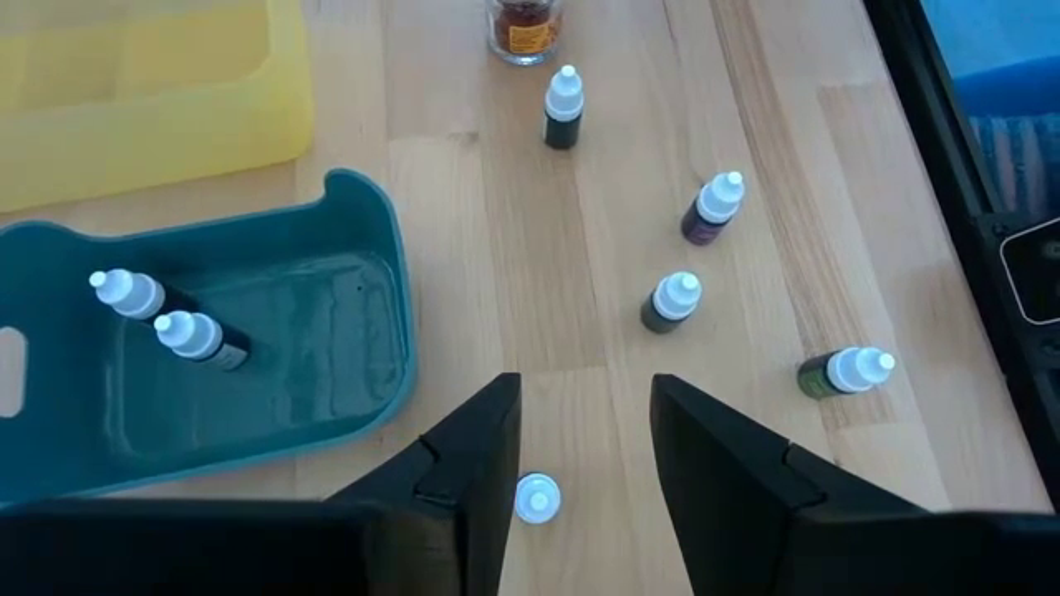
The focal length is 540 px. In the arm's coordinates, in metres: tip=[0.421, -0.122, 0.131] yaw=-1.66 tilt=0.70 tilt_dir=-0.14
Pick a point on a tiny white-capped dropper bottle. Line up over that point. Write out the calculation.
Tiny white-capped dropper bottle: pixel (537, 495)
Where the gripper would land: (547, 451)
Error right in the image: about -0.006 m
Error up in the image: about -0.019 m
Image right, in the arm's axes = (cos(yaw), sin(yaw)) = (cos(-1.66), sin(-1.66)) = (-0.089, -0.996)
Image up, in the arm's axes = (-sin(yaw), cos(yaw)) = (0.996, -0.089)
Move = error right * image right + error up * image up = -0.006 * (-0.089, -0.996) + (-0.019) * (0.996, -0.089) = (-0.018, 0.008) m
Target = tip + move = (0.421, -0.122) + (-0.018, 0.008) = (0.403, -0.114) m
Length of the move = sqrt((-0.018)^2 + 0.008^2) = 0.01970 m
Lined up before moving (within 0.02 m)? 0.01970 < 0.02, so yes
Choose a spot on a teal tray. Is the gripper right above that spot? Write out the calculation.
Teal tray: pixel (358, 358)
Where the gripper would land: (547, 451)
Error right in the image: about -0.086 m
Error up in the image: about 0.041 m
Image right, in the arm's axes = (cos(yaw), sin(yaw)) = (cos(-1.66), sin(-1.66)) = (-0.089, -0.996)
Image up, in the arm's axes = (-sin(yaw), cos(yaw)) = (0.996, -0.089)
Move = error right * image right + error up * image up = -0.086 * (-0.089, -0.996) + 0.041 * (0.996, -0.089) = (0.048, 0.082) m
Target = tip + move = (0.421, -0.122) + (0.048, 0.082) = (0.469, -0.040) m
Length of the move = sqrt(0.048^2 + 0.082^2) = 0.095 m
Lined up (within 0.02 m)? 0.095 >= 0.02, so no
